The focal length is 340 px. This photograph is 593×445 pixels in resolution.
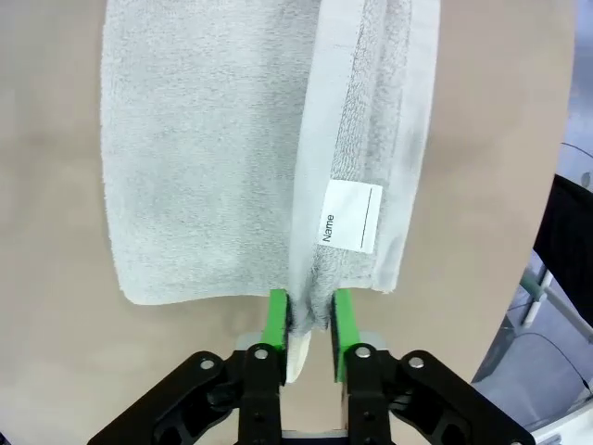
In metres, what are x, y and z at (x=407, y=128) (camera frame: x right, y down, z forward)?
(0.056, -0.052, 0.162)

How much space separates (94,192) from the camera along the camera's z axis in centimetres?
16.7

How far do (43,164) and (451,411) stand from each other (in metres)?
0.229

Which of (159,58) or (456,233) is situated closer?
(159,58)

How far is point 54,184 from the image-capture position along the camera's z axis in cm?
16.2

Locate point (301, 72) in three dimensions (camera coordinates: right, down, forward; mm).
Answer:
(2, -77, 153)

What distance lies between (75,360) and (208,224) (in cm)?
17.5

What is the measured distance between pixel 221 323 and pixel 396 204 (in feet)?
0.431

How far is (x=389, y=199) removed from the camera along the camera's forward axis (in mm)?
176

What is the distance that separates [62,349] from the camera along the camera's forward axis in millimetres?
213

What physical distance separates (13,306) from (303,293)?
0.235m

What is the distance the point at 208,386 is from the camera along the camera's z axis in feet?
0.310

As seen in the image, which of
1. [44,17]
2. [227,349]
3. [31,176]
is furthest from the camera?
[227,349]

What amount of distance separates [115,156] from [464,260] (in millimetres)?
226

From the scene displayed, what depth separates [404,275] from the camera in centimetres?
20.9

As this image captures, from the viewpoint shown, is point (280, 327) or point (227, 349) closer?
point (280, 327)

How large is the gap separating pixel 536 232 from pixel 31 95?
34.9 centimetres

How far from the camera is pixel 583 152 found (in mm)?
1123

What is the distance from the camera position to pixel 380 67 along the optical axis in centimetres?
14.9

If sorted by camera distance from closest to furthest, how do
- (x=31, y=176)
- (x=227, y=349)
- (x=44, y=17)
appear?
1. (x=44, y=17)
2. (x=31, y=176)
3. (x=227, y=349)

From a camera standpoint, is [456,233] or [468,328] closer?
[456,233]

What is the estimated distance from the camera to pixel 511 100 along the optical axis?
0.166 meters

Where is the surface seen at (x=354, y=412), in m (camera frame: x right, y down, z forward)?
(0.016, 0.050, 0.083)
